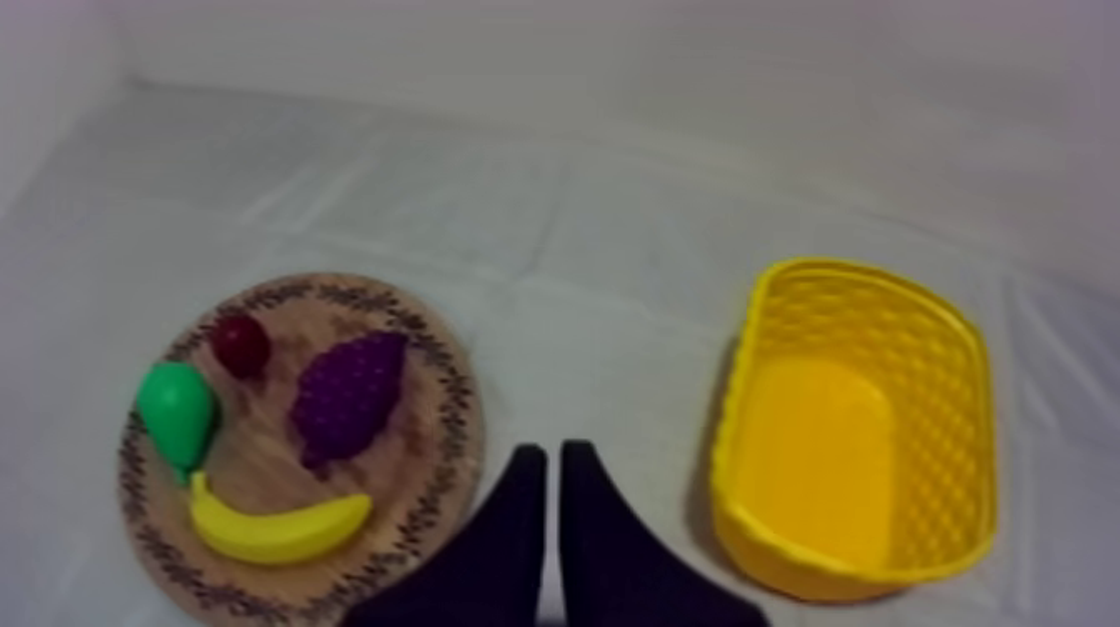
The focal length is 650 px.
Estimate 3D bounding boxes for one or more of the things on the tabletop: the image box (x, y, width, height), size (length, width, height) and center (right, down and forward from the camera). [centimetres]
yellow plastic basket: [712, 258, 285, 344], [22.1, 18.3, 10.8], [19.0, 8.3, 39.2] cm

